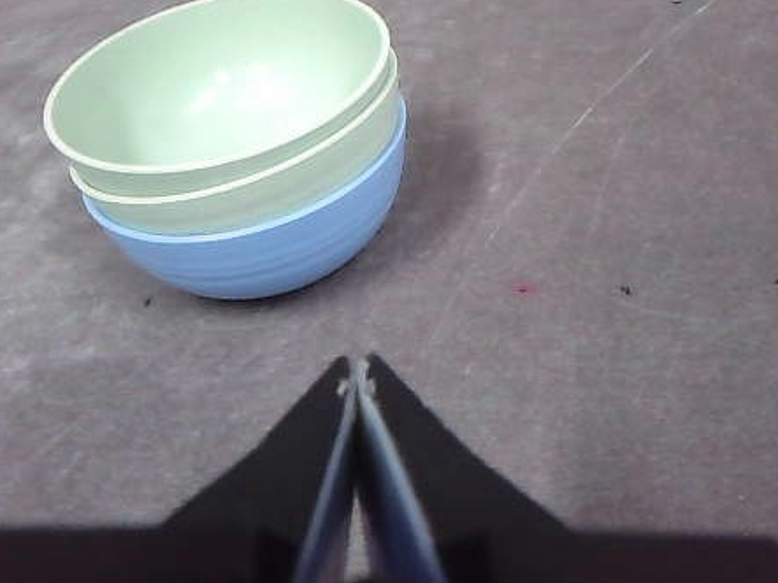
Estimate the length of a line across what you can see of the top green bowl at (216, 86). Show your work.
Physical span ≈ 12.6 cm
Edges: (53, 143), (387, 32)
Span in the image = √((387 − 53)² + (143 − 32)²) = 352 px
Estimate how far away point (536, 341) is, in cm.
28.2
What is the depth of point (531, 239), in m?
0.325
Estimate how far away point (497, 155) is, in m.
0.378
